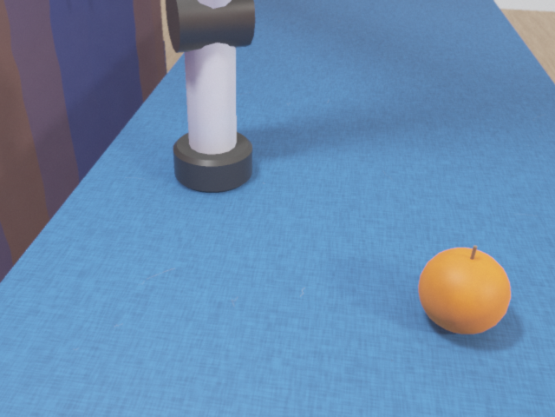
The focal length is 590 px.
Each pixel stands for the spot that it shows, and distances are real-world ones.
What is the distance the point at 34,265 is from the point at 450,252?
1.030 feet

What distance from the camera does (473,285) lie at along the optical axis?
1.253 ft

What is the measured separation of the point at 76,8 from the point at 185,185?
0.624 m

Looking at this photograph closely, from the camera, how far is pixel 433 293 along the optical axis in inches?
15.52

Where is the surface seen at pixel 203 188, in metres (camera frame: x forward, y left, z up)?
(0.550, 0.070, 0.019)

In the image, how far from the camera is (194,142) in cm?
54.9

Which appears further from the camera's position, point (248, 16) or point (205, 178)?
point (205, 178)

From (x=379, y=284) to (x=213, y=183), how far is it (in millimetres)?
185

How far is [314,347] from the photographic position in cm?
39.8

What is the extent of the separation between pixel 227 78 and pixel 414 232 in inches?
8.28

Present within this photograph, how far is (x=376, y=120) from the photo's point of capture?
707 millimetres

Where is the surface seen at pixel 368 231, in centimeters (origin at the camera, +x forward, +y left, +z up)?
(51.4, -7.9, -2.0)

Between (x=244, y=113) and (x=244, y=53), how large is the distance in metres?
0.221

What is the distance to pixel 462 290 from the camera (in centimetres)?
38.3

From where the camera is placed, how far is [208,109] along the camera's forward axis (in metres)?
0.524

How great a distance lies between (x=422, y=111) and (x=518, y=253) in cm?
28.5

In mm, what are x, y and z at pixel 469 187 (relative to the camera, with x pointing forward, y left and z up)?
(583, -188, 21)

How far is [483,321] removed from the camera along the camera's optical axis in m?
0.386

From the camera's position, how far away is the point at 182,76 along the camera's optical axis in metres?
0.808
